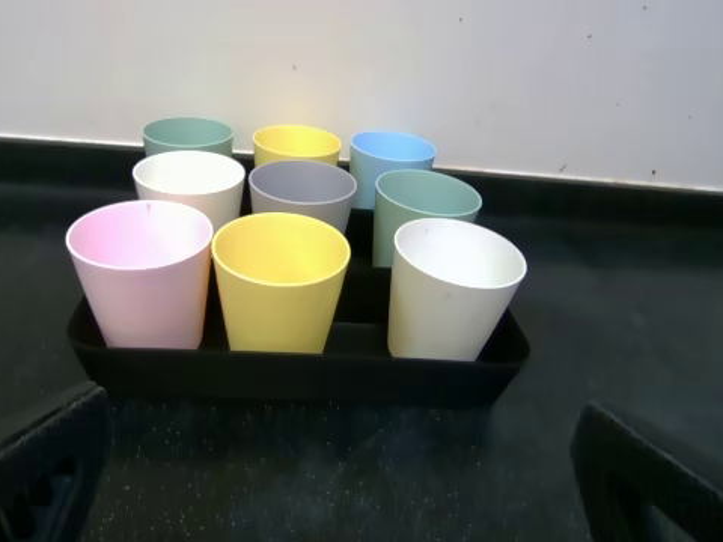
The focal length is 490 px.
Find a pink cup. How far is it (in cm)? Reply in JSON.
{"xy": [137, 241], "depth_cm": 30.6}
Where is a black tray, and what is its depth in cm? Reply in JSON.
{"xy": [345, 375], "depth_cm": 28.4}
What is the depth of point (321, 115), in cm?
48.4
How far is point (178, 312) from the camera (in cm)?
27.7
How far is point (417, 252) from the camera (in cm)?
31.7
